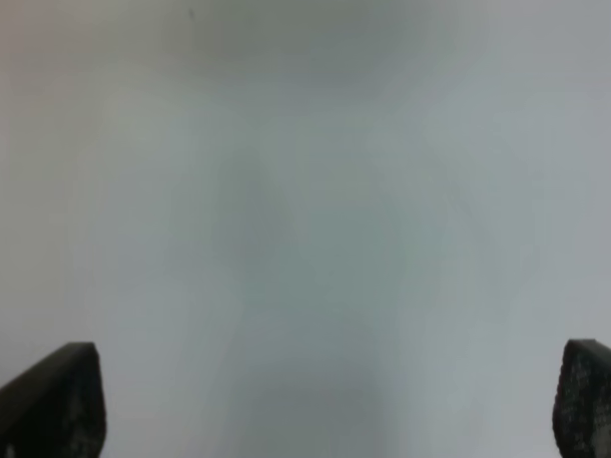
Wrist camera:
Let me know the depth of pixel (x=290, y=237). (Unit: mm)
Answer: 356 millimetres.
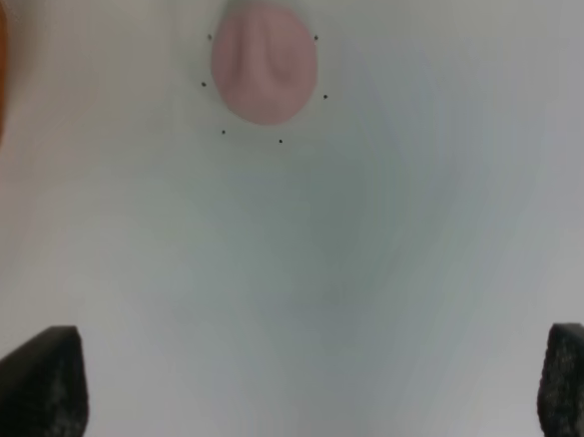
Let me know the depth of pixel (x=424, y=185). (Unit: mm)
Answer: 386 millimetres.
